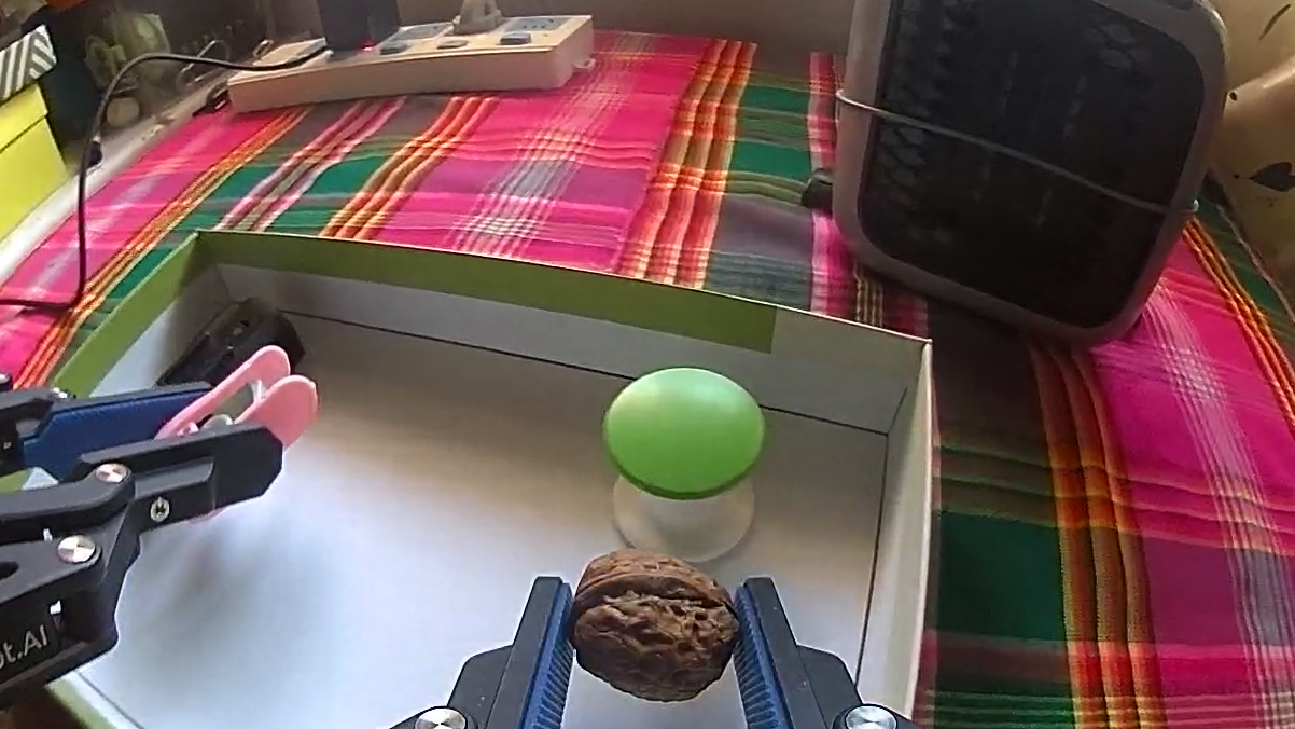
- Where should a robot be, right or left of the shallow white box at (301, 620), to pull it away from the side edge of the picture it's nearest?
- right
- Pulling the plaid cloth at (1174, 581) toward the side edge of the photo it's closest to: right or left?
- right
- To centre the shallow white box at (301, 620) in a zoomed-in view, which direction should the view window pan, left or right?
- left
